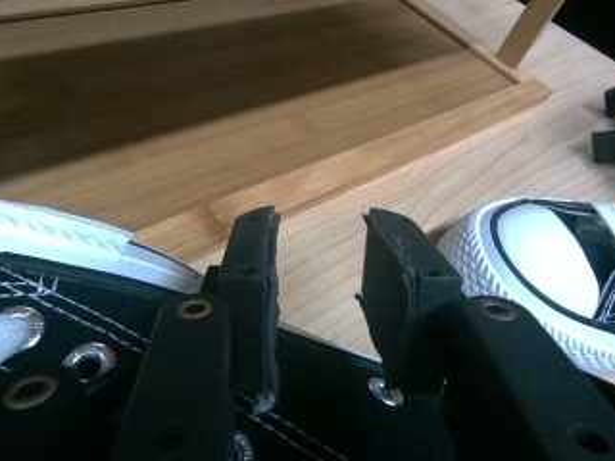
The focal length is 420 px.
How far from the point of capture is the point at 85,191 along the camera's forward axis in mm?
194

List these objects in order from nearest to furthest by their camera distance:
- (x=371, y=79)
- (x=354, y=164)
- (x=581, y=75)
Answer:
(x=354, y=164) → (x=371, y=79) → (x=581, y=75)

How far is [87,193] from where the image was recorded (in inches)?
7.62

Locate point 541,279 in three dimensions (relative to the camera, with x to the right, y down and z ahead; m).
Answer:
(0.093, 0.020, 0.173)

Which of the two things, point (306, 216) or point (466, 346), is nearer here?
point (466, 346)

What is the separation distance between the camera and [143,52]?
0.27m

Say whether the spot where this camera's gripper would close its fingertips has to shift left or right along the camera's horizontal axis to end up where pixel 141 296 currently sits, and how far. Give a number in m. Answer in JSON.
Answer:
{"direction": "left", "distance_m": 0.040}

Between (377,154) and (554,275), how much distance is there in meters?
0.12

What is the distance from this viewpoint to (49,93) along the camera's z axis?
0.739ft

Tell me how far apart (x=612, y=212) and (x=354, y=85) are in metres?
0.18

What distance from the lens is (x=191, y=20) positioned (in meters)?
0.30

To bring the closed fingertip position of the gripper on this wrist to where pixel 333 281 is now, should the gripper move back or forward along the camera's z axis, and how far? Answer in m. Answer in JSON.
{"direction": "forward", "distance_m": 0.088}

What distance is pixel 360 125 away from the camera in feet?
0.90

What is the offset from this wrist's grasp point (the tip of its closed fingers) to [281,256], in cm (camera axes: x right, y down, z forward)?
(-1.6, 0.5, 8.9)

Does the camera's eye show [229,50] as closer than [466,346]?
No

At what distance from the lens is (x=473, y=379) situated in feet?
0.21

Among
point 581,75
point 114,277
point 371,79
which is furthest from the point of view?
point 581,75

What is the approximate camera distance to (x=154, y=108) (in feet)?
0.78

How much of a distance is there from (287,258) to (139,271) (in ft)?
0.36

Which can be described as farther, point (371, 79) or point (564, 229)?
point (371, 79)

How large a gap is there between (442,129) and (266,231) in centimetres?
22.2

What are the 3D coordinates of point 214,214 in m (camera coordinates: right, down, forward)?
(-0.045, -0.008, 0.197)

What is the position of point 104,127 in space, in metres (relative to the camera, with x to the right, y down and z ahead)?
(-0.110, -0.056, 0.220)

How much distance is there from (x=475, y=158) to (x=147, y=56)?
22.8 cm

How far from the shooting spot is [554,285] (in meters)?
0.17

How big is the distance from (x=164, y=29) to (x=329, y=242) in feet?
0.65

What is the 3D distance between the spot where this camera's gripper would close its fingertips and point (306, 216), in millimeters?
110
